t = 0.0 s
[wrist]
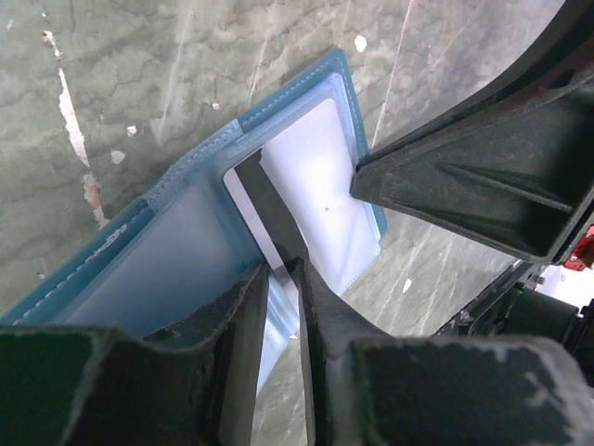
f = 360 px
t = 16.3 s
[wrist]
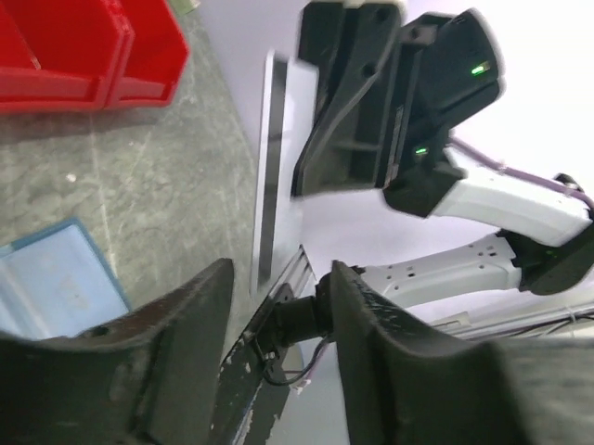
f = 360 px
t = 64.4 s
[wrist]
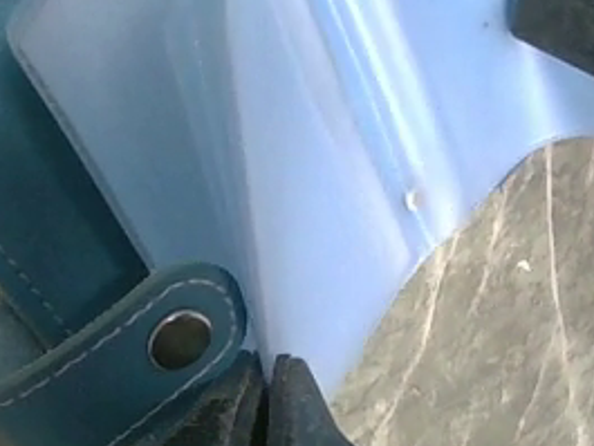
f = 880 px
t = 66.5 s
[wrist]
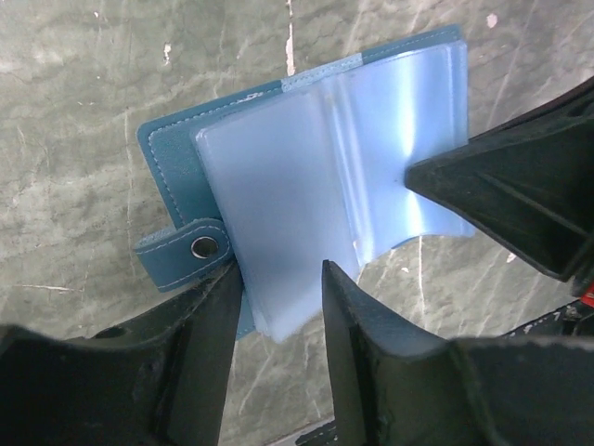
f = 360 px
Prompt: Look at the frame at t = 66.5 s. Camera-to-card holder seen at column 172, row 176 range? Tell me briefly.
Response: Around 13.6 centimeters.

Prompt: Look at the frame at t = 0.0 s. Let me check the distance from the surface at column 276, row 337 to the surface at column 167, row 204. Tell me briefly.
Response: 8.4 centimeters or so.

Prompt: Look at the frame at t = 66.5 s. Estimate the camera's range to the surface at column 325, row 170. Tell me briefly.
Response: 15.9 centimeters.

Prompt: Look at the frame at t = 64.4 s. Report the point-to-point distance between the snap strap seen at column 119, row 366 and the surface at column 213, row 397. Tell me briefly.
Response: Roughly 1.5 centimeters in a straight line.

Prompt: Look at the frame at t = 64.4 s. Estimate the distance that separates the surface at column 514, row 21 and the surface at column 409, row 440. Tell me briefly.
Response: Straight line: 10.4 centimeters.

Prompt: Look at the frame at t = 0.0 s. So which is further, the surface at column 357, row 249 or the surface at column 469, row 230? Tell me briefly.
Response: The surface at column 357, row 249 lies farther out.

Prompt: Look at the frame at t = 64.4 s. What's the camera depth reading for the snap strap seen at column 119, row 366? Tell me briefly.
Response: 11.2 centimeters from the camera.

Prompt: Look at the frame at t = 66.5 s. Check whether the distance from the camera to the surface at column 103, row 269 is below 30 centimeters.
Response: Yes.

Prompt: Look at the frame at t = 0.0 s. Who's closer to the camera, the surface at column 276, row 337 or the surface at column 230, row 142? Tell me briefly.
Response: Pretty sure it's the surface at column 230, row 142.

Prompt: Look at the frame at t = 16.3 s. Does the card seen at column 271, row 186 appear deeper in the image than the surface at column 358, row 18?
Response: No.

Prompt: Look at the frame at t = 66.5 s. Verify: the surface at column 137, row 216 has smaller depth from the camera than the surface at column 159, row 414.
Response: No.

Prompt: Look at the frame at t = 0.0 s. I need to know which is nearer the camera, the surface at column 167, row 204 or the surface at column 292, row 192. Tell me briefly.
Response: It's the surface at column 167, row 204.

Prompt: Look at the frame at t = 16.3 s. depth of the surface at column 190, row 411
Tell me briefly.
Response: It's 9.6 centimeters away.

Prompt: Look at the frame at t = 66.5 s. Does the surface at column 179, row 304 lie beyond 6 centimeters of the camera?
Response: Yes.

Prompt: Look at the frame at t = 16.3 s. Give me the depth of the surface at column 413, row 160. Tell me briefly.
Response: 30.1 centimeters.

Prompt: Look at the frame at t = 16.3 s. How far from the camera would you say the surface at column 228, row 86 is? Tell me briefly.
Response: Maybe 72.7 centimeters.

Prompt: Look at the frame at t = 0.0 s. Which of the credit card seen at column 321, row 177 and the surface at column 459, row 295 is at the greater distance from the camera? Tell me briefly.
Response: The surface at column 459, row 295 is further.

